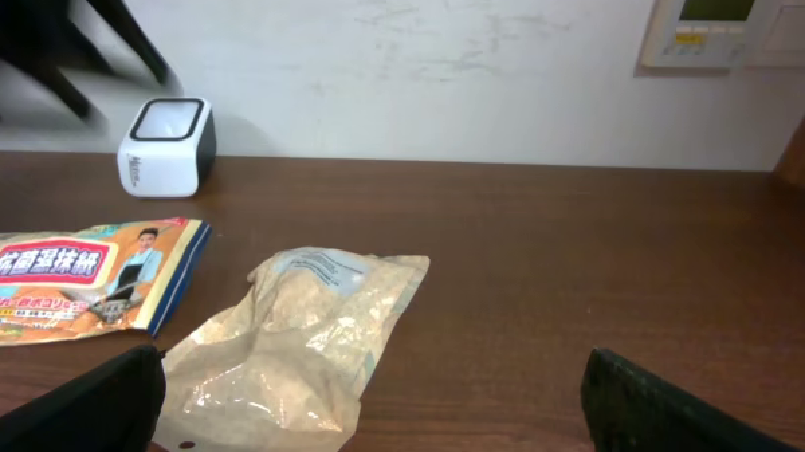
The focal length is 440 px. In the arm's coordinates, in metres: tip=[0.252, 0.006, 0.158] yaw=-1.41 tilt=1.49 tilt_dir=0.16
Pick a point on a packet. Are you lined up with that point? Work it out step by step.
Packet: pixel (43, 286)
Going straight down, the gripper lands: below the picture
Gap right in the picture ≈ -0.249 m
Gap up in the picture ≈ 0.188 m
Picture right, in the arm's axes = (cos(yaw), sin(yaw)) = (cos(-1.41), sin(-1.41)) = (0.160, -0.987)
Picture up, in the arm's axes = (-sin(yaw), cos(yaw)) = (0.987, 0.160)
Move = gap right × picture right + gap up × picture up = -0.249 × (0.160, -0.987) + 0.188 × (0.987, 0.160) = (0.146, 0.276) m
New position = tip + move = (0.252, 0.006) + (0.146, 0.276) = (0.398, 0.282) m
Distance to move = √(0.146² + 0.276²) = 0.312 m
Lined up (within 0.02 m)? 0.312 ≥ 0.02, so no
